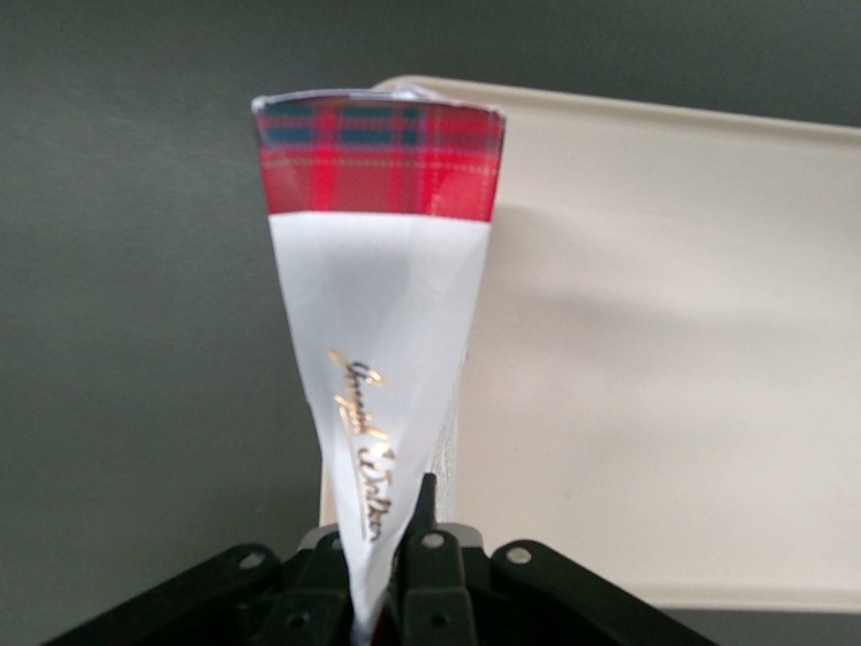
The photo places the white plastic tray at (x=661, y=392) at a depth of two hundred eighty-eight millimetres.
